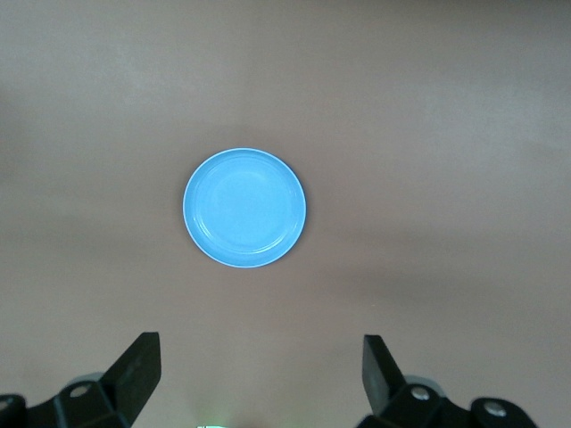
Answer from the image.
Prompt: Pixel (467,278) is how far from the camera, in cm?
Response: I'd estimate 61.1 cm.

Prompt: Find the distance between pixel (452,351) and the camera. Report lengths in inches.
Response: That's 25.2 in.

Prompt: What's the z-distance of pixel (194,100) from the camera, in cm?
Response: Around 54.4 cm.

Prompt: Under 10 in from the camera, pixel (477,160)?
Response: No.

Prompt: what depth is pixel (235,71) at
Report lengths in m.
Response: It's roughly 0.535 m from the lens.

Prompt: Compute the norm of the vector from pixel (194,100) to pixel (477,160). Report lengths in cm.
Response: Just about 47.3 cm.

